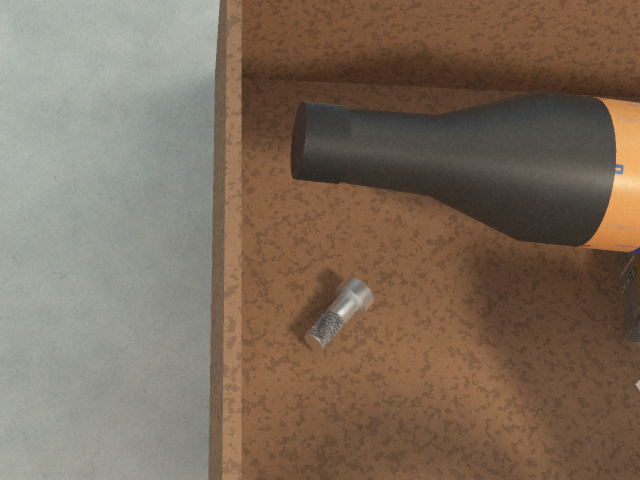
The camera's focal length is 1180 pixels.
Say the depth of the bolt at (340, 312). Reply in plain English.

The camera sees the bolt at (340, 312) at a depth of 0.488 m.

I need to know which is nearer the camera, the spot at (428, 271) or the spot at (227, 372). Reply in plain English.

In the comparison between the spot at (428, 271) and the spot at (227, 372), the closer to the camera is the spot at (227, 372).

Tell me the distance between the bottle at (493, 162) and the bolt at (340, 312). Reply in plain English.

Going straight from the bottle at (493, 162) to the bolt at (340, 312) covers 0.093 m.

